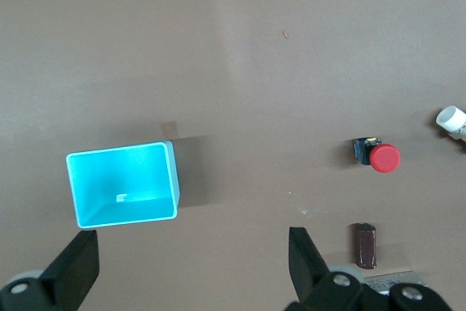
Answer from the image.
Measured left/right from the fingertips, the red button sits 231 millimeters to the right.
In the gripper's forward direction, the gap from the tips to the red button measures 256 millimeters.
